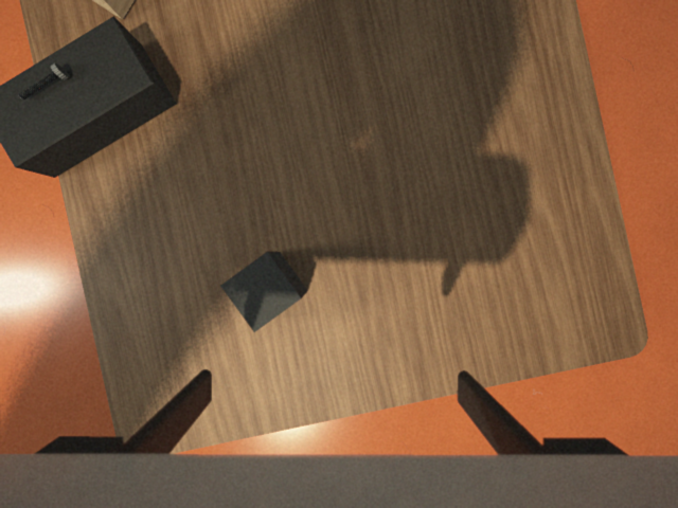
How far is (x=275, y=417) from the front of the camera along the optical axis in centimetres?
17.6

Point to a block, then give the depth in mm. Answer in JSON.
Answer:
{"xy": [264, 289], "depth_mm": 145}

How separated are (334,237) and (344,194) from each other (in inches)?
1.08

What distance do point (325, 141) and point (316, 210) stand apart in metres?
0.04

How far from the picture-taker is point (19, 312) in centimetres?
17.9

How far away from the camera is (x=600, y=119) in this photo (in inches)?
6.79

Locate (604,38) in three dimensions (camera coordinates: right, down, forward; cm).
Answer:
(16.2, -13.2, 17.4)

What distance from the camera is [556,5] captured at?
6.79 inches

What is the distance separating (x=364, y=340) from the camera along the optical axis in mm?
175

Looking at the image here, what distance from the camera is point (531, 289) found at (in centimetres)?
17.3

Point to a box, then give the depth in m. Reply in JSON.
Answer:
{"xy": [82, 102], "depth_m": 0.153}

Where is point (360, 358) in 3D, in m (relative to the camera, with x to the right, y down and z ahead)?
(0.013, 0.064, 0.175)

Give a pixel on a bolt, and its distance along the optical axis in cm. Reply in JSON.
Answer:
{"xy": [46, 80], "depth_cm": 14.9}

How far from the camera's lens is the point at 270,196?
0.17 metres

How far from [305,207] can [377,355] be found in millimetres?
101

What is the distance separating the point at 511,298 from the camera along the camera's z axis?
17.4cm

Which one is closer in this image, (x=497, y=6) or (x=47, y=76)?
(x=47, y=76)

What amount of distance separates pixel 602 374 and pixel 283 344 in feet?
0.65
